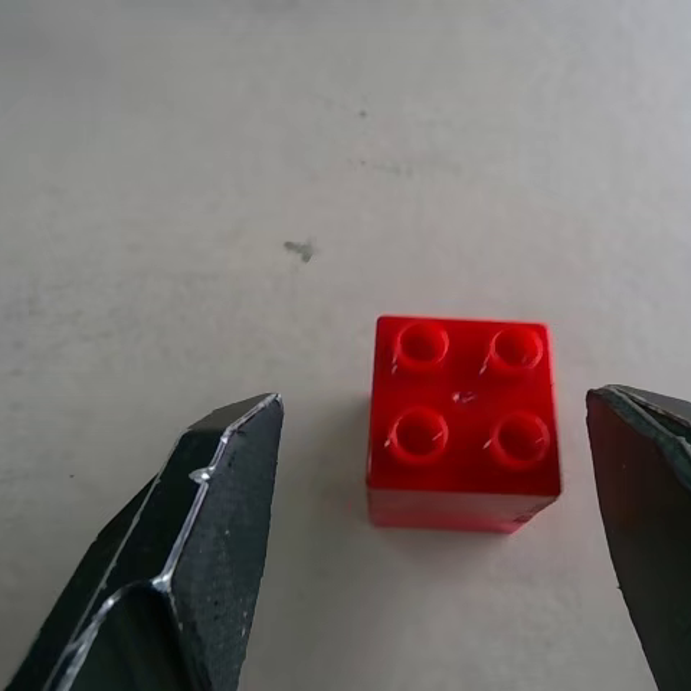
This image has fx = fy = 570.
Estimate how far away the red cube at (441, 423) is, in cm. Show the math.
Physical size ≈ 3.1 cm
Endpoints: (370, 420), (557, 430)
Apparent size = sqrt((557 - 370)^2 + (430 - 420)^2) = 187 px
Distance from the camera = focal length * physical size / apparent size = 570 * 3.1 / 187 = 9.4 cm
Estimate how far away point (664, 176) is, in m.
0.162
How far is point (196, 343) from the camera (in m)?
0.130
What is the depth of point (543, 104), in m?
0.171
